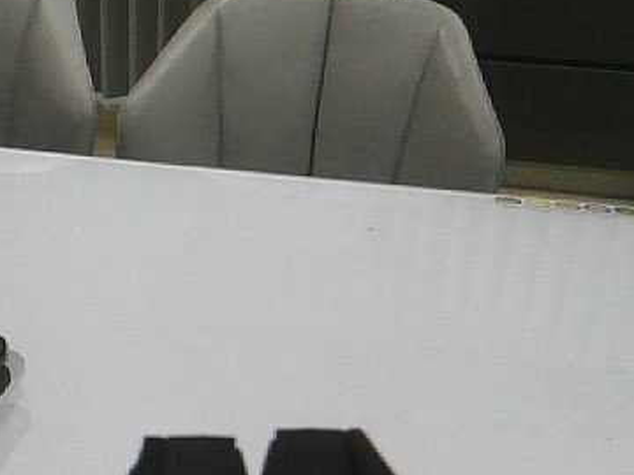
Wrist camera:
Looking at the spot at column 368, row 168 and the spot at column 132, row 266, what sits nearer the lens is the spot at column 132, row 266.
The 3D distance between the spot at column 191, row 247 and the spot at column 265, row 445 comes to 27 cm.
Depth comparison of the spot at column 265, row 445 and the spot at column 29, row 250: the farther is the spot at column 29, row 250.
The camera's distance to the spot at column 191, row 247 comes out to 68 cm.
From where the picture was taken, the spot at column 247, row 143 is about 116 cm away.
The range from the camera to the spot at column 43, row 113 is 108 cm.
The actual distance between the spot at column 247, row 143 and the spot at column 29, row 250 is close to 54 cm.
